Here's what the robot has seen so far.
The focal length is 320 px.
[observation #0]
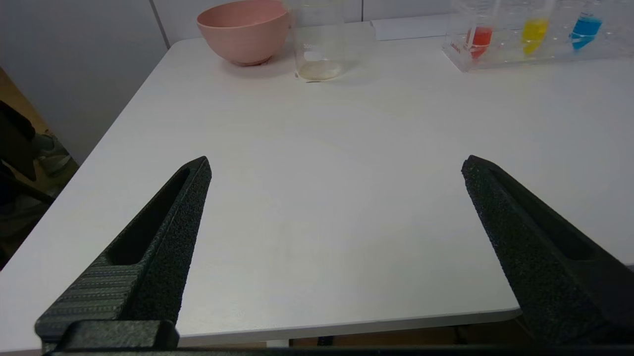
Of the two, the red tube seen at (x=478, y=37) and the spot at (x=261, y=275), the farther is the red tube seen at (x=478, y=37).
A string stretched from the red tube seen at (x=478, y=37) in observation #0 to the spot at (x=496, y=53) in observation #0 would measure 40 mm.
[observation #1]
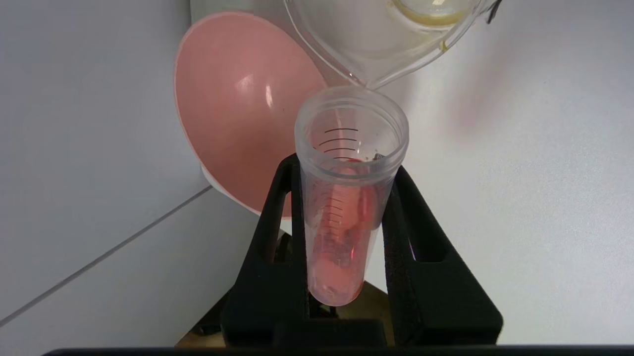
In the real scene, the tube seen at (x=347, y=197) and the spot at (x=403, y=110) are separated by 159 mm, point to point.
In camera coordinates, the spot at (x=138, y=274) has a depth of 407 mm.
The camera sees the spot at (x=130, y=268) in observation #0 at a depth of 71 mm.
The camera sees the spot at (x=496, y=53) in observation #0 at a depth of 447 mm.
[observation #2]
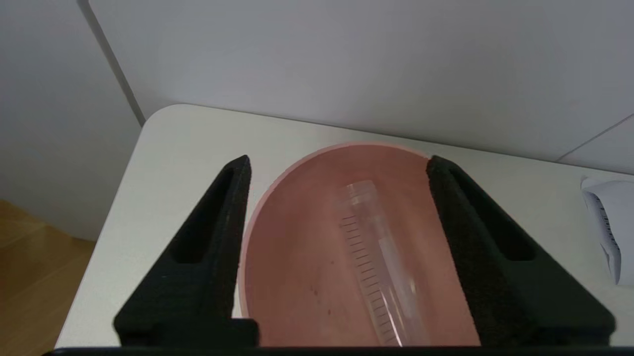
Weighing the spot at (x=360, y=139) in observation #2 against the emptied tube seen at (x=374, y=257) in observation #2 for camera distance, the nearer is the emptied tube seen at (x=374, y=257) in observation #2.
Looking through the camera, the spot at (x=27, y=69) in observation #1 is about 215 mm away.
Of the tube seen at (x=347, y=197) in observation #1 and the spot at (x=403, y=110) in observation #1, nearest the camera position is the tube seen at (x=347, y=197) in observation #1.
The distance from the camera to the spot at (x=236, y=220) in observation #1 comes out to 579 mm.
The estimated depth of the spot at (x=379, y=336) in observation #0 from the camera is 219 mm.
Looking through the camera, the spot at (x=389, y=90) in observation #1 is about 238 mm away.
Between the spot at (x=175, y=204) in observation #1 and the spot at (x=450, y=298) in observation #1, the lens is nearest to the spot at (x=450, y=298) in observation #1.
